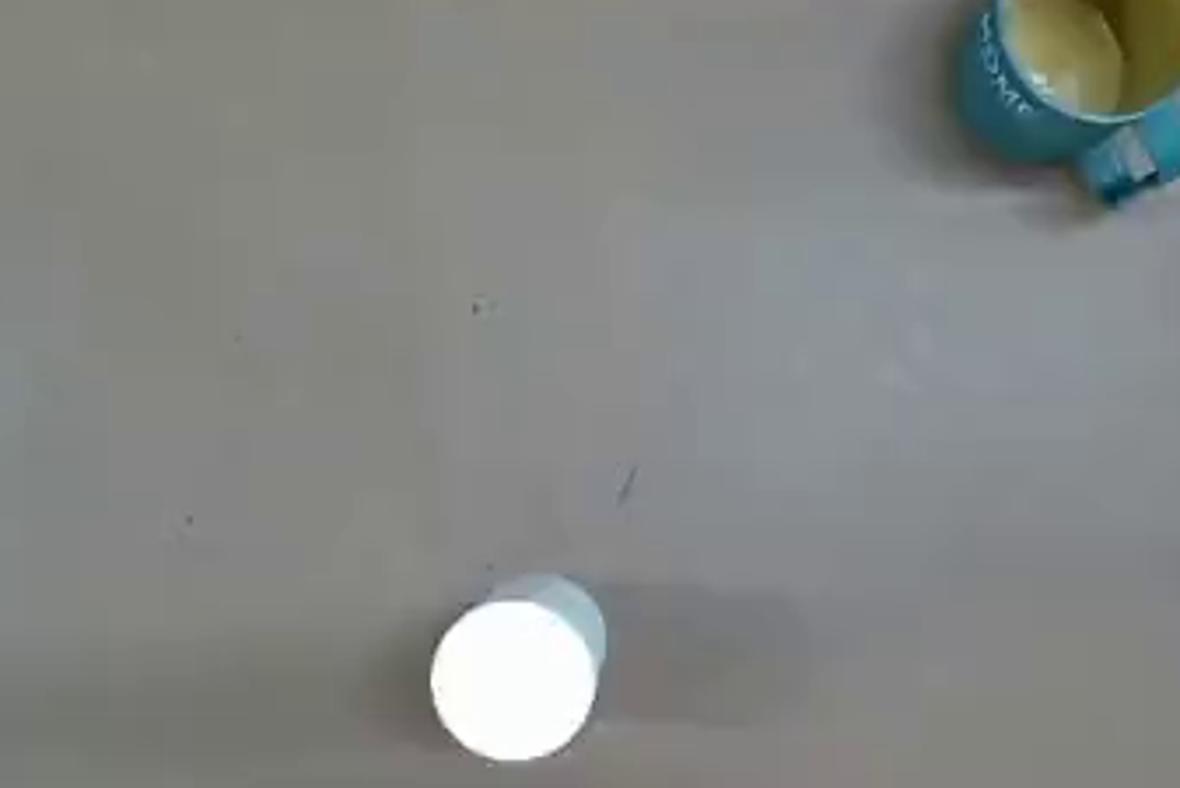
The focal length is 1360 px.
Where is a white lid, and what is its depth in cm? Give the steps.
Position in the image: (512, 670)
Opposite edges: (432, 681), (597, 681)
Size in pixels = 597 - 432 = 165 px
Actual size ≈ 5.8 cm
Depth = focal length · actual size / size in pixels = 1360 · 5.8 / 165 = 47.8 cm
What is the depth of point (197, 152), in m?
0.575
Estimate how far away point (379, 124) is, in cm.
57.5
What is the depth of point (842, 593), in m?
0.595
